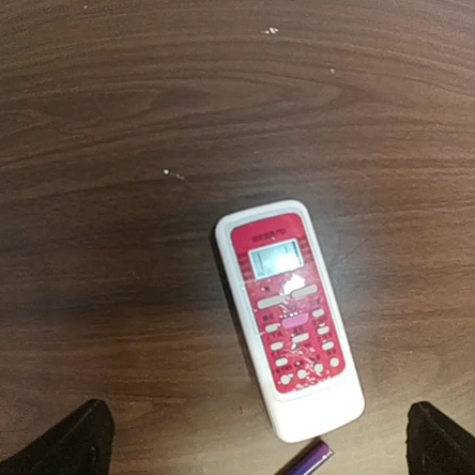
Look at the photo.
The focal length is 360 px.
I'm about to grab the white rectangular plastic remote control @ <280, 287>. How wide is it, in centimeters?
I'd estimate 5.4 centimeters.
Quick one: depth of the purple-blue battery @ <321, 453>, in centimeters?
That's 18.7 centimeters.
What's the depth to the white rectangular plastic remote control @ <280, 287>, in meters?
That's 0.191 meters.
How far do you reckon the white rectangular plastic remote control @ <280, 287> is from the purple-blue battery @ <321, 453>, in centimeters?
Around 10.5 centimeters.
